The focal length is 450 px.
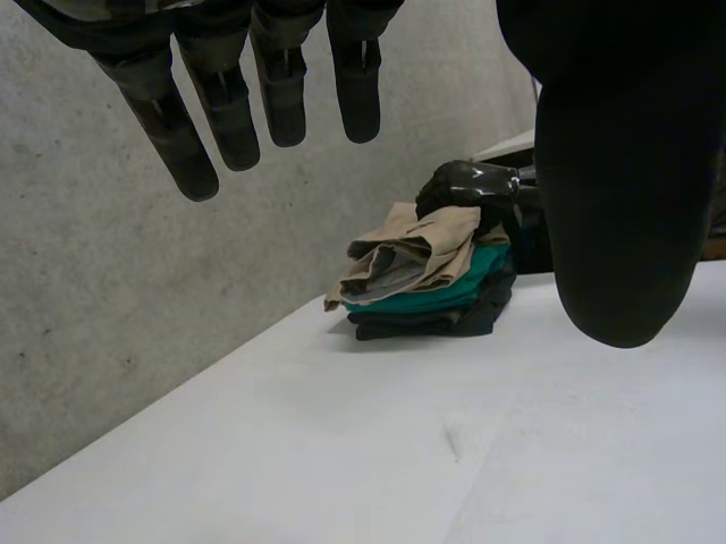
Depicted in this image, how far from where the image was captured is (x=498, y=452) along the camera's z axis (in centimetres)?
36.3

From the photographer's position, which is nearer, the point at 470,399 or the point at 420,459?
the point at 420,459

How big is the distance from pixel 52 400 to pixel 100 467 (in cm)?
12.6

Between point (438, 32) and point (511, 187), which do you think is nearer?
point (511, 187)

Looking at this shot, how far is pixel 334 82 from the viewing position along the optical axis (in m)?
1.10

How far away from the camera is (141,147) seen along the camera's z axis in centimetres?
71.0

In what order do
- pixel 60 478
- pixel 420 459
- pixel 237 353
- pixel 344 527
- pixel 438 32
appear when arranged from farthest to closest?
pixel 438 32
pixel 237 353
pixel 60 478
pixel 420 459
pixel 344 527

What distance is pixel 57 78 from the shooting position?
0.62 meters

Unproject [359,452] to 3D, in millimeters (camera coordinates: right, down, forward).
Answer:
(-5, 167, 417)

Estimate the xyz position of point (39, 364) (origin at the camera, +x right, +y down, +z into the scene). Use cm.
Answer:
(-42.8, 11.7, 58.1)

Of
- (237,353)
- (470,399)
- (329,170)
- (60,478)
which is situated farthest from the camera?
(329,170)

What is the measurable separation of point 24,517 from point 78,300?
0.885 feet

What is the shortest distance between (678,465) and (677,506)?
3.7cm

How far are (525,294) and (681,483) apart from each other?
0.38 meters

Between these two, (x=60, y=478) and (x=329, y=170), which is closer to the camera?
(x=60, y=478)

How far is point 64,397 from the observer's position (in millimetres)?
601

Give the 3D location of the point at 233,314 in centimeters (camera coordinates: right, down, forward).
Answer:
(-24.3, 7.2, 82.5)

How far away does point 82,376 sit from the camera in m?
0.62

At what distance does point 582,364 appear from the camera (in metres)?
0.45

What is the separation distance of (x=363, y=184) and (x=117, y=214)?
0.64 m

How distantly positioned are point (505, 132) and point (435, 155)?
0.76 metres

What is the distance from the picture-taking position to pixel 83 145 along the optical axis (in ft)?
2.11

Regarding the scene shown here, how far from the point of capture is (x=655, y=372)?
0.40 m
